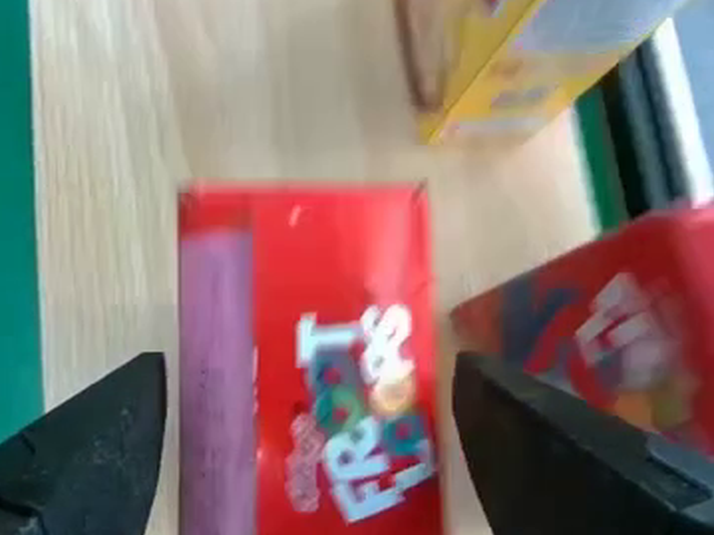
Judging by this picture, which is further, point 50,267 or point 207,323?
point 50,267

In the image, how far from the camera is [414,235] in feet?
0.324

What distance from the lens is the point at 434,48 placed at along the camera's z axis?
8.43 inches

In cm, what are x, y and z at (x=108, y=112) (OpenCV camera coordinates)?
(-8.9, -5.6, 22.3)

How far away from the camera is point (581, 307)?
0.144 metres

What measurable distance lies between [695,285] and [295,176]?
0.144 metres

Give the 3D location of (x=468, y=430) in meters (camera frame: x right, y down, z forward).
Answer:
(0.017, 0.025, 0.103)

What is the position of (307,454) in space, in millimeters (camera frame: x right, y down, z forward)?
(-7, 26, 90)

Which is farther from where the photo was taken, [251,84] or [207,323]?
[251,84]

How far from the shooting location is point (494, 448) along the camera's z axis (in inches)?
3.72

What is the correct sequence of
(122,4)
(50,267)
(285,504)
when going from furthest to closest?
(122,4), (50,267), (285,504)

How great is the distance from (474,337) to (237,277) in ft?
0.419

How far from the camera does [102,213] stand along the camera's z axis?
215 millimetres

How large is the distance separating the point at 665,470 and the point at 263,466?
4.9 cm

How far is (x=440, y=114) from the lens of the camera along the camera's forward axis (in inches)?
8.47

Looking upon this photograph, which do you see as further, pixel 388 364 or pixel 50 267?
pixel 50 267

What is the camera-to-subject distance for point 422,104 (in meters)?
0.230

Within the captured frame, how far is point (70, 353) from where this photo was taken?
204 mm

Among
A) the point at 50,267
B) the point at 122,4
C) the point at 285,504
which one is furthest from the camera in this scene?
the point at 122,4

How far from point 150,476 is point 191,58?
181 mm

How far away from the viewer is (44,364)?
0.662 ft

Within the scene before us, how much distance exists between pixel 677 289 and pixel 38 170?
7.71 inches

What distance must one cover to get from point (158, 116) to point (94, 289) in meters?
0.066
